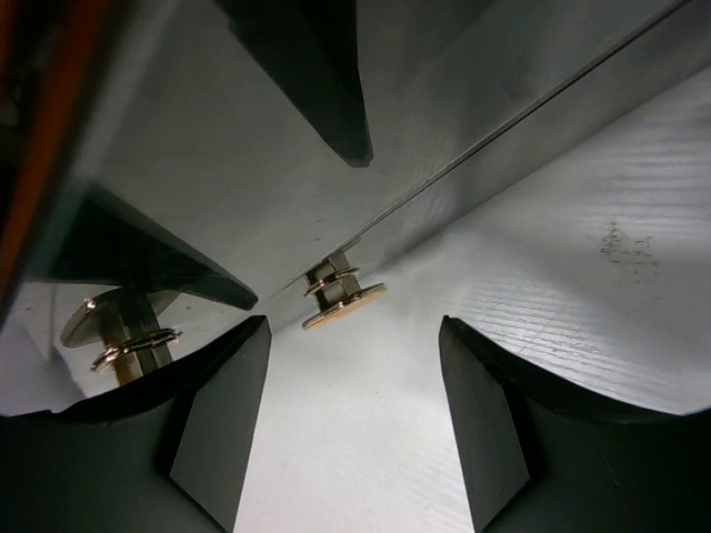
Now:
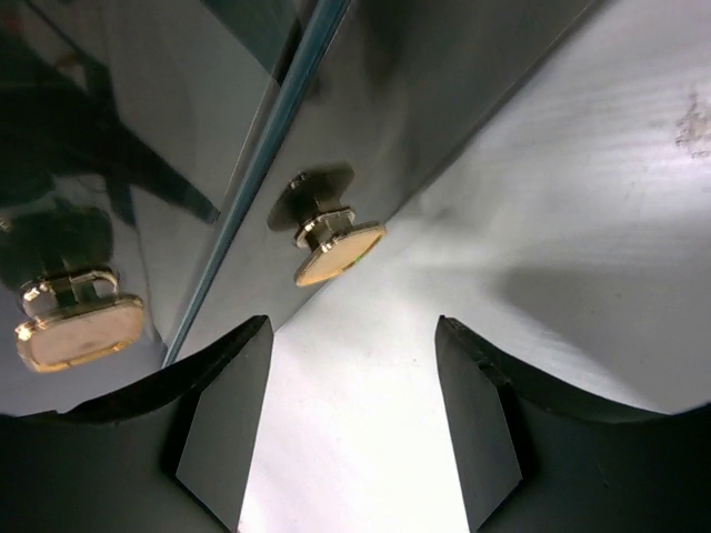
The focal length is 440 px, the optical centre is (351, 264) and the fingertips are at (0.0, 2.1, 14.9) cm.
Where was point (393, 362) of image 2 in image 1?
[361, 394]
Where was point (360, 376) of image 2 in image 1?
[325, 407]
